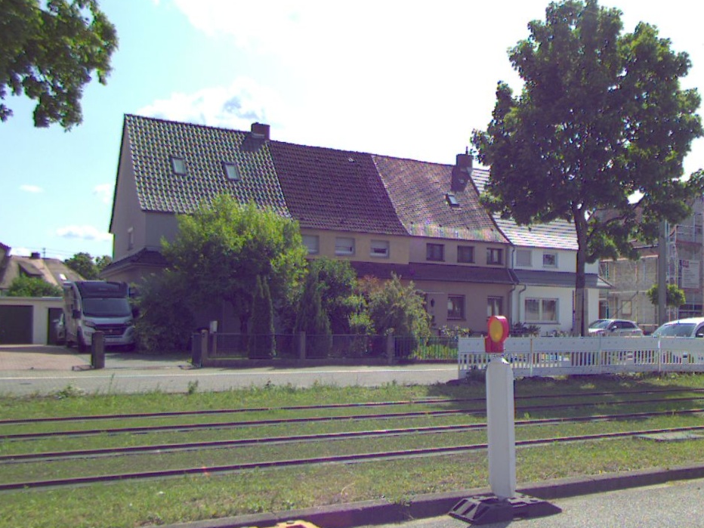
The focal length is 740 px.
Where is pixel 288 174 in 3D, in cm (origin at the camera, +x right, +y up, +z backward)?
(-317, 433, -3797)

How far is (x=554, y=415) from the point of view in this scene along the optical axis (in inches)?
428

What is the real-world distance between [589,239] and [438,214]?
18.6m

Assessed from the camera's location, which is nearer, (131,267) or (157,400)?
(157,400)

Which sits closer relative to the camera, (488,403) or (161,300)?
(488,403)

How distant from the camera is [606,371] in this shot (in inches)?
714

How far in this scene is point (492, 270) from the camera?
39.4m

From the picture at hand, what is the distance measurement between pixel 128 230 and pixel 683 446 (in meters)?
31.8

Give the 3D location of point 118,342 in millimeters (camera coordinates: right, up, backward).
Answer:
(-9286, -3051, -30412)

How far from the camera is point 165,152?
1398 inches

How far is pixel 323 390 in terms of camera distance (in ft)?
44.6

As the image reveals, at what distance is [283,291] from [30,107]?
43.0ft

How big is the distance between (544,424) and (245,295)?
20.5 metres

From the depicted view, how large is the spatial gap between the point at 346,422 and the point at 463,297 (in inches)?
1164

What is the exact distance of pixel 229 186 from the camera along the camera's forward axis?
116 ft

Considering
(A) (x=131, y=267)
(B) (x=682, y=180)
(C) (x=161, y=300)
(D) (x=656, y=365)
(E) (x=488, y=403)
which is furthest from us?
(A) (x=131, y=267)

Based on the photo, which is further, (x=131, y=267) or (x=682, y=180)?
(x=131, y=267)

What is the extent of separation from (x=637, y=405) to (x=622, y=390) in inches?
109

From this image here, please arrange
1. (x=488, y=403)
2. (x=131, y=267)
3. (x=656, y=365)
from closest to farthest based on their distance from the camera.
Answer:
(x=488, y=403)
(x=656, y=365)
(x=131, y=267)

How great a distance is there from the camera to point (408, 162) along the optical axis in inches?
1684

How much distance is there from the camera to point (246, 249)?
29.2 m

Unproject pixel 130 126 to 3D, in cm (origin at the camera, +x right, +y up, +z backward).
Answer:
(-1029, 615, -3589)

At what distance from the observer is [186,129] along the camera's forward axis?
37.1m
